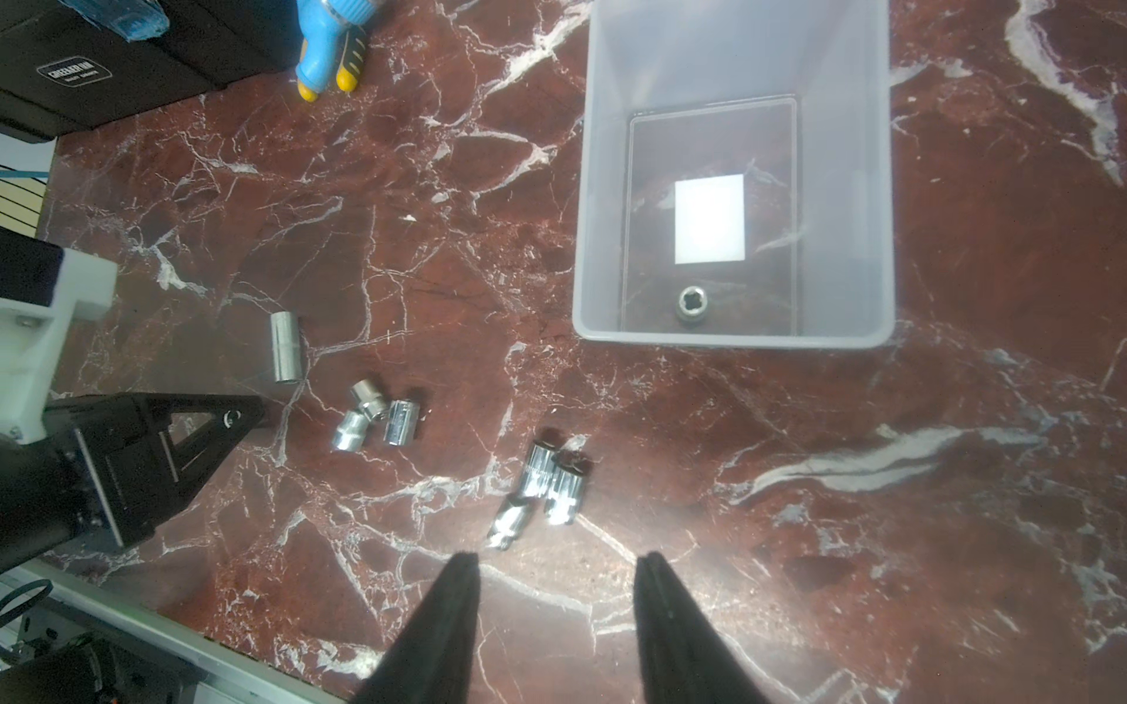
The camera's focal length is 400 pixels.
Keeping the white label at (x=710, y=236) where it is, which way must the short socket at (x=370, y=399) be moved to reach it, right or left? right
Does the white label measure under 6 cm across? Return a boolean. true
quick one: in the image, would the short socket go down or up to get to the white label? up
